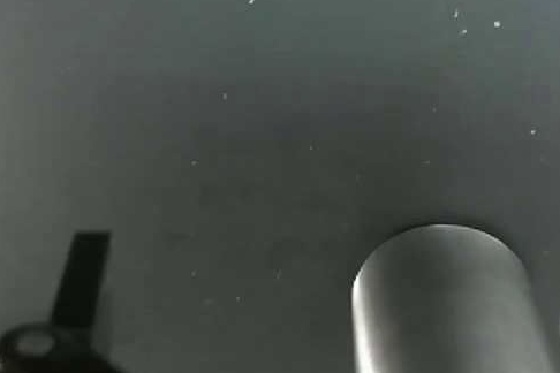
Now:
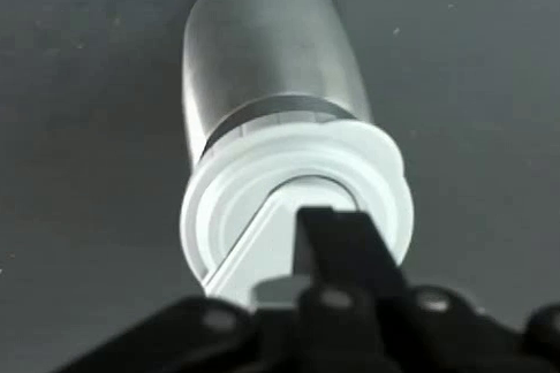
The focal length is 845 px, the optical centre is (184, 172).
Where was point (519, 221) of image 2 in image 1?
out of view
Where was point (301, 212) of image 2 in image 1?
moved
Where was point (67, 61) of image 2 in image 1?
[224, 312]
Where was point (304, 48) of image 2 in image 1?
out of view
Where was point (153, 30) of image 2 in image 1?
[318, 284]
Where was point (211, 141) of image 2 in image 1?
out of view
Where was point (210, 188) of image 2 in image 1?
out of view
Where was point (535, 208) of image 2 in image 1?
out of view
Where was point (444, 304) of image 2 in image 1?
on the gripper
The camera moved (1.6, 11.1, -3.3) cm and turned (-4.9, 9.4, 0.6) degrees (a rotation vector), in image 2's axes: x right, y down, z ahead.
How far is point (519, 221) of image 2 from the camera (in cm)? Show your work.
Same point in image 1: out of view, so can't triangulate
Estimated depth ≈ 58.6 cm
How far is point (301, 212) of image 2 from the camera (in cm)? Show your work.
Same point in image 1: it moved, so can't triangulate
Estimated depth ≈ 16.7 cm
